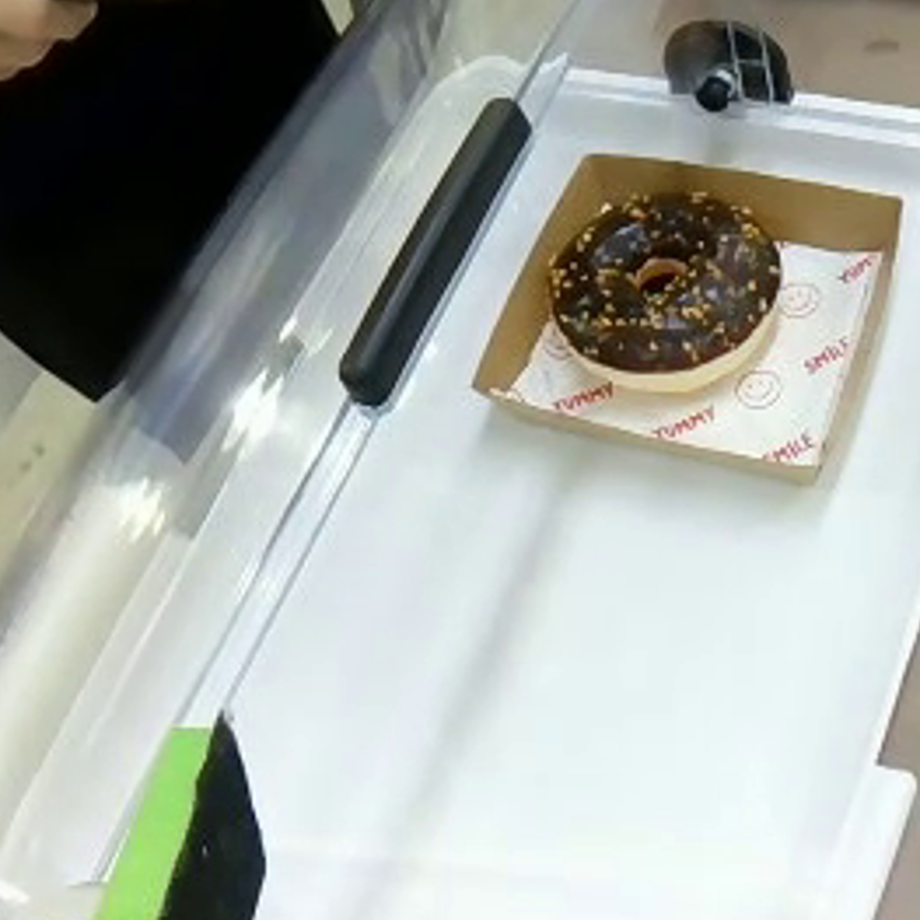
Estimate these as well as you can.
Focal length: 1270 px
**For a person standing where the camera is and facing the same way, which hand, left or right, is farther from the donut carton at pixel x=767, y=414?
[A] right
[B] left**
B

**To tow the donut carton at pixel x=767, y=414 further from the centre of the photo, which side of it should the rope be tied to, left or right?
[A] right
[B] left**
A

